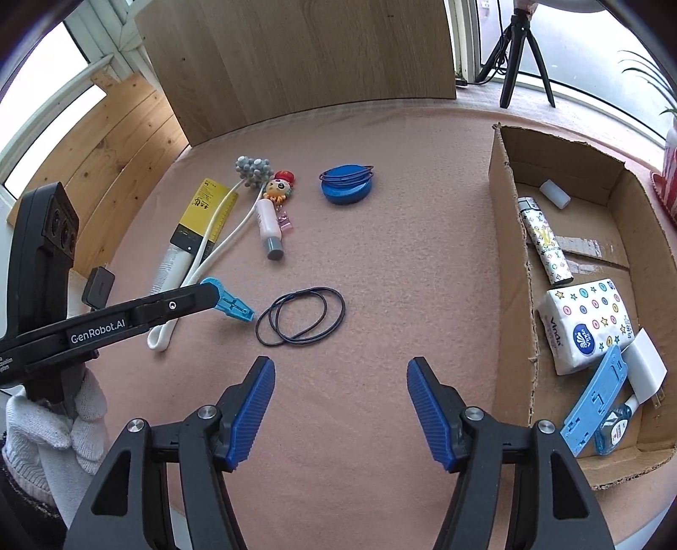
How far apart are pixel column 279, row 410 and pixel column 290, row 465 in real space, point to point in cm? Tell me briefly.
About 4.2 cm.
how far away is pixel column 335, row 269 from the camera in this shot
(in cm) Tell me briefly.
Around 21.1 cm.
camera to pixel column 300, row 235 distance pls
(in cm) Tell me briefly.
The camera is 23.7 cm from pixel column 300, row 235.
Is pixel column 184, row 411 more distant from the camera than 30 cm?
no
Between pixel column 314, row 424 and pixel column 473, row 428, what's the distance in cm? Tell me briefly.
Around 12.3 cm.
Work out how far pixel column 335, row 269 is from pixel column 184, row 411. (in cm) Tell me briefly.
Around 18.9 cm, point to point.
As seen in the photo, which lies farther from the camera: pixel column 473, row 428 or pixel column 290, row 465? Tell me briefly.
Pixel column 290, row 465, it's more distant.
